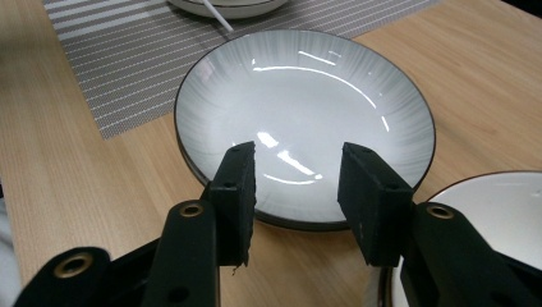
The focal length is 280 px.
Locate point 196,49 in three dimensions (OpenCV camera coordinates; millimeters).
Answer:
(-76, -107, 285)

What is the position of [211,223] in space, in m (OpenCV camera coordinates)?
(-0.014, 0.016, 0.064)

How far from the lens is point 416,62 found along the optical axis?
0.972 feet

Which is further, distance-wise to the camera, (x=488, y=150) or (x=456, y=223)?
(x=488, y=150)

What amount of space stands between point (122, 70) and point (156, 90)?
0.147 feet

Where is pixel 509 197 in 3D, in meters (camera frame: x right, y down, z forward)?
(0.096, 0.018, 0.110)

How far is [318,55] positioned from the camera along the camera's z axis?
249 mm

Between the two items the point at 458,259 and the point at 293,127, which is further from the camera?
the point at 293,127

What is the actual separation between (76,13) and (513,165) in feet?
1.496

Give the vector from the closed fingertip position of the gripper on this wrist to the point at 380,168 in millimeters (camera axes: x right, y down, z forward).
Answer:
(24, -2, -30)

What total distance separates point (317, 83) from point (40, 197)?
0.224 meters

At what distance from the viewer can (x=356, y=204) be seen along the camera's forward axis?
8.7cm

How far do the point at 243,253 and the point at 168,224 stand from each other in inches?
0.92

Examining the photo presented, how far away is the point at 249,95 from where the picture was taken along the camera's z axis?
0.758 feet

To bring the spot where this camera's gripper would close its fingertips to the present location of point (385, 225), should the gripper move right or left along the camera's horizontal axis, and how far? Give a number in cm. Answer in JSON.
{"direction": "right", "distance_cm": 2.2}

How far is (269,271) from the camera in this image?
0.166m

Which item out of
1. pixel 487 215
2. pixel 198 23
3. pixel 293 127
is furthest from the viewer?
pixel 198 23

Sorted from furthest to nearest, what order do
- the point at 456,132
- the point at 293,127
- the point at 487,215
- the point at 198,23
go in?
the point at 198,23 > the point at 456,132 > the point at 293,127 > the point at 487,215

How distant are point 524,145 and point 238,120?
244mm

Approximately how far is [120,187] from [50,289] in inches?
6.21

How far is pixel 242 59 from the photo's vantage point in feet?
0.778

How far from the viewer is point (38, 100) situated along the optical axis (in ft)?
0.766

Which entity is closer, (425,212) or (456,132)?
(425,212)

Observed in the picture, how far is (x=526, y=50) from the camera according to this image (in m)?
0.321

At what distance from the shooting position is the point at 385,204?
0.236 feet

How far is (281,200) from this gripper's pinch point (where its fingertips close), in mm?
64

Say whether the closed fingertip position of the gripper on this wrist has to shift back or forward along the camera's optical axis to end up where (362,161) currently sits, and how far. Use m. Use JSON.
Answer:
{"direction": "back", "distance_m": 0.027}
